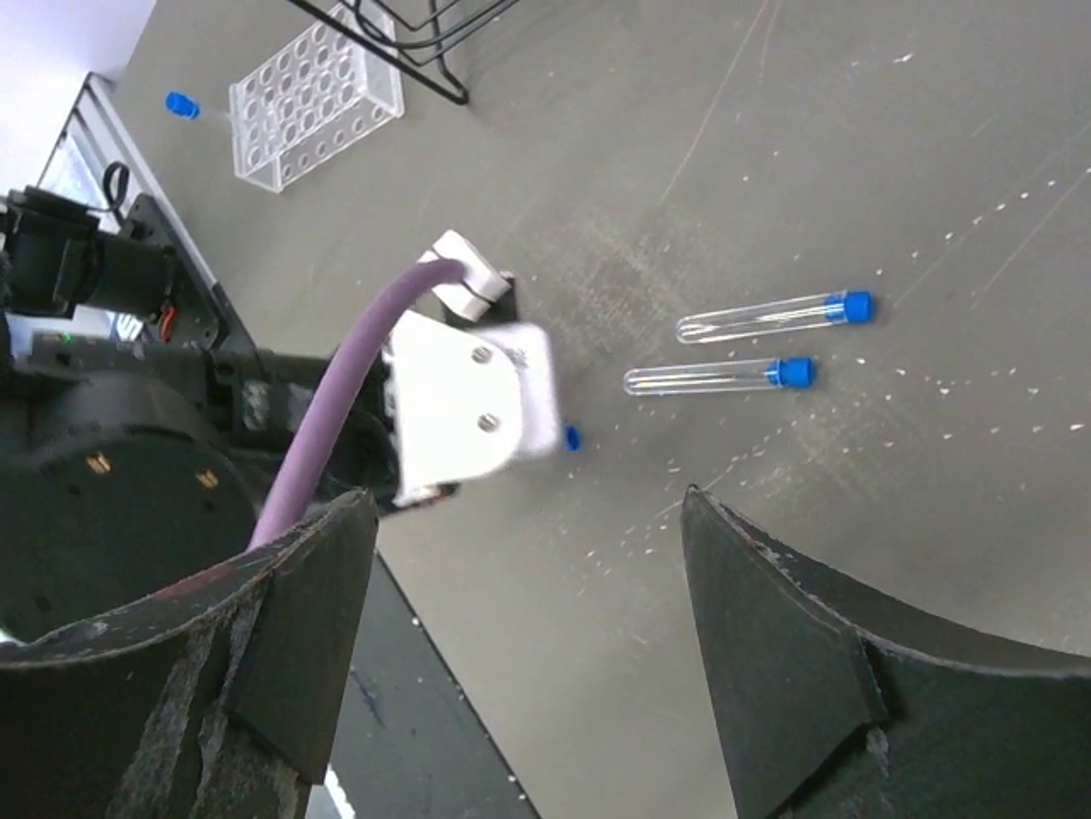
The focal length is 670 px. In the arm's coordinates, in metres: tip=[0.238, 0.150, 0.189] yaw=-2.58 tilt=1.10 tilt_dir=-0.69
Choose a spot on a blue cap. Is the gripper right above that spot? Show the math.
Blue cap: at (793, 374)
Going straight down, the gripper lands at: (738, 505)
Offset right in the picture ~ 0.029 m
Offset up in the picture ~ 0.055 m
Picture right, in the arm's axes = (cos(yaw), sin(yaw)) = (cos(-2.58), sin(-2.58)) = (-0.846, -0.533)
Picture up, in the arm's axes = (-sin(yaw), cos(yaw)) = (0.533, -0.846)
Move = offset right * picture right + offset up * picture up = 0.029 * (-0.846, -0.533) + 0.055 * (0.533, -0.846) = (0.005, -0.062) m
Target = tip + move = (0.238, 0.150) + (0.005, -0.062) = (0.243, 0.088) m
Distance to move = sqrt(0.005**2 + (-0.062)**2) = 0.062 m
Lined up (within 0.02 m)? 0.062 >= 0.02, so no
